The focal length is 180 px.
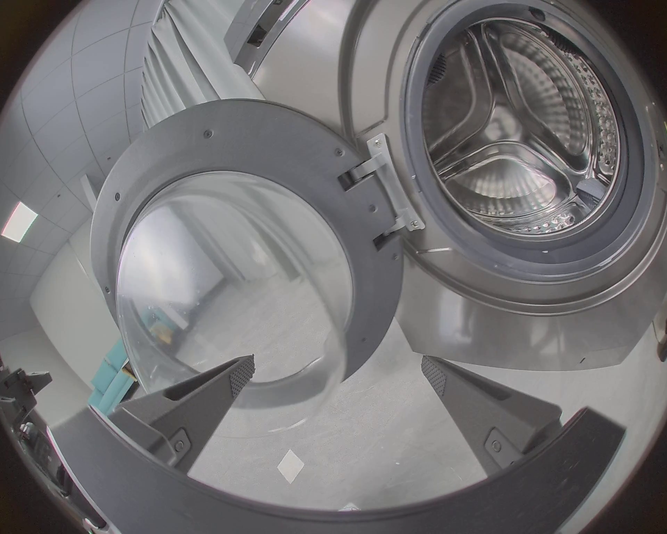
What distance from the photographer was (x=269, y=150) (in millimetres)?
150

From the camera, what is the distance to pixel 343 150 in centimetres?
16.5

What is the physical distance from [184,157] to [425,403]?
2.060 ft

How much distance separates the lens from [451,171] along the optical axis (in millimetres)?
378

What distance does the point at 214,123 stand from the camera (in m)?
0.127

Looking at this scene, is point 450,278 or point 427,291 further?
point 427,291

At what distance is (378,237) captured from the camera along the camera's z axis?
0.694 ft

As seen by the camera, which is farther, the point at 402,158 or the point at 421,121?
the point at 402,158

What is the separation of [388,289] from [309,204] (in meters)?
0.143

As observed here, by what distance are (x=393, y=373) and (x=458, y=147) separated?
0.625 m

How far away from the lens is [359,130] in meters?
0.188

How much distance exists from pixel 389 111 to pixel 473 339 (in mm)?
409

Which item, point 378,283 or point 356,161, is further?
point 378,283

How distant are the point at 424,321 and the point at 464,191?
1.099ft

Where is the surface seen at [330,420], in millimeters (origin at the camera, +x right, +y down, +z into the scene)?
(-10, 458, 438)

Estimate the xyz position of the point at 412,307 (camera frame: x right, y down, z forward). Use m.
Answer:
(0.157, 0.081, 0.340)

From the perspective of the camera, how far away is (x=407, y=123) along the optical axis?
151 millimetres

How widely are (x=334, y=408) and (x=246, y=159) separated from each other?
630mm

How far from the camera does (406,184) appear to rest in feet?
0.658

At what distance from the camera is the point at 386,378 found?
46.8 centimetres

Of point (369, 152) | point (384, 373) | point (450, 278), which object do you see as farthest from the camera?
point (384, 373)

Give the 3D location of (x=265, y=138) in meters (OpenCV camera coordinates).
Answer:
(-0.066, -0.123, 0.145)

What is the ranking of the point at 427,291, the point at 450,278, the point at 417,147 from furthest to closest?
the point at 427,291 → the point at 450,278 → the point at 417,147
